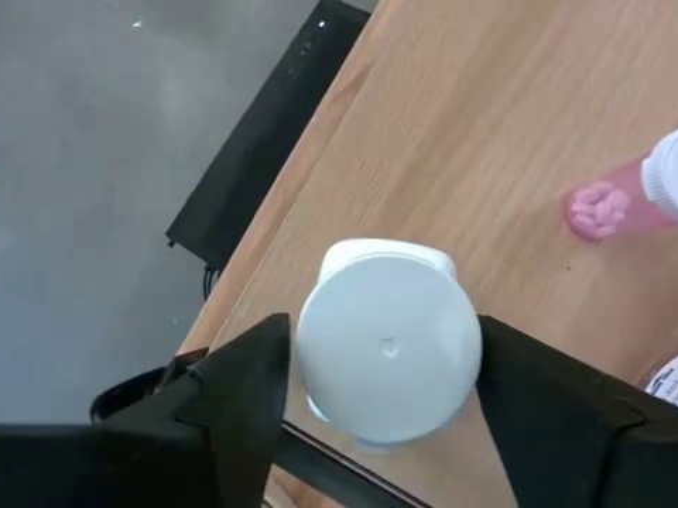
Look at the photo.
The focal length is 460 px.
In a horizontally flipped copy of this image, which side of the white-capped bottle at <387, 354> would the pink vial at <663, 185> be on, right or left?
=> left
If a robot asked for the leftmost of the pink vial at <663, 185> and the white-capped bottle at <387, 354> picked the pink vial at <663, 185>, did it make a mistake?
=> yes
